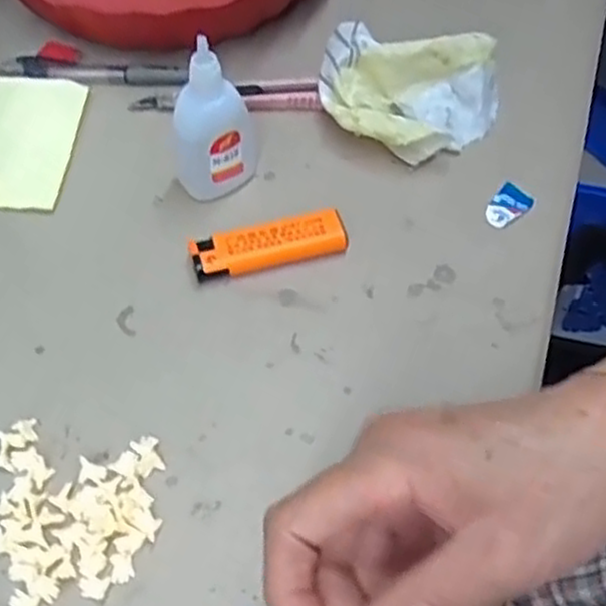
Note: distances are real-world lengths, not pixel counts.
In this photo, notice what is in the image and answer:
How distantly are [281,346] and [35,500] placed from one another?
0.132 meters

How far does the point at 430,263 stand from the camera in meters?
0.400

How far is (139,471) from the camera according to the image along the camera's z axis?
33.0 centimetres

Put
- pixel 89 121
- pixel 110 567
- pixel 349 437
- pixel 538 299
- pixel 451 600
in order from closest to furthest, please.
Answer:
1. pixel 451 600
2. pixel 110 567
3. pixel 349 437
4. pixel 538 299
5. pixel 89 121

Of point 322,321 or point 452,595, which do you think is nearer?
point 452,595

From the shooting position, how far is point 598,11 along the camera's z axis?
536 millimetres

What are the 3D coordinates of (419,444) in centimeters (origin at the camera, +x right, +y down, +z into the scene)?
(3.6, 4.3, 23.1)

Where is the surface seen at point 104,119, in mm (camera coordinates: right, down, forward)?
(-119, -109, 453)

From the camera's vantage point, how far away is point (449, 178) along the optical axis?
0.436 m

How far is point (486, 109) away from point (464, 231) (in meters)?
0.087

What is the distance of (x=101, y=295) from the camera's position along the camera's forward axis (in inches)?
15.11

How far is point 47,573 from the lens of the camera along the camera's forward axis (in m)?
0.304

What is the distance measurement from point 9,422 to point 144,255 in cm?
10.9

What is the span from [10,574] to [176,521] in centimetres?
7.0

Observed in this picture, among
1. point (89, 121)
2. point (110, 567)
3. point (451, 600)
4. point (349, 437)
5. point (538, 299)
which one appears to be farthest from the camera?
point (89, 121)

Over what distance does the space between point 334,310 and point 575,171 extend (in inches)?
7.05

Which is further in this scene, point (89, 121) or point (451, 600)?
point (89, 121)

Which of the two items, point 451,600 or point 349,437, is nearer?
point 451,600

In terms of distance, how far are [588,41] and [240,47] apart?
0.245 metres

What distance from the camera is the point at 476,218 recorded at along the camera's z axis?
419mm

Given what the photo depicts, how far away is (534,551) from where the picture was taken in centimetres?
22.6

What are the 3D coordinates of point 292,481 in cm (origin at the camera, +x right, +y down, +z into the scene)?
(-0.4, 7.9, 33.4)

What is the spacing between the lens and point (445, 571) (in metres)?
0.228
